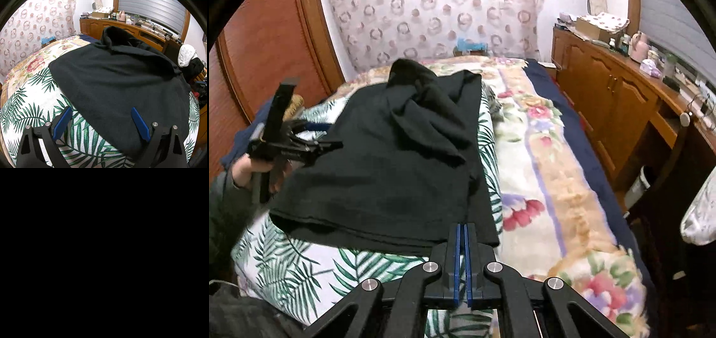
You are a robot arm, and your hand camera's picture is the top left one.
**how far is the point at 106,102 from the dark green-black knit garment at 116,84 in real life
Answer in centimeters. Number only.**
4.0

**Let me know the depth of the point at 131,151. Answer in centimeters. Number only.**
7.6

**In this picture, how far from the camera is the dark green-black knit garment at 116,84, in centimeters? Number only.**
14.0

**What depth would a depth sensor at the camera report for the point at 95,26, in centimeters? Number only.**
128.3

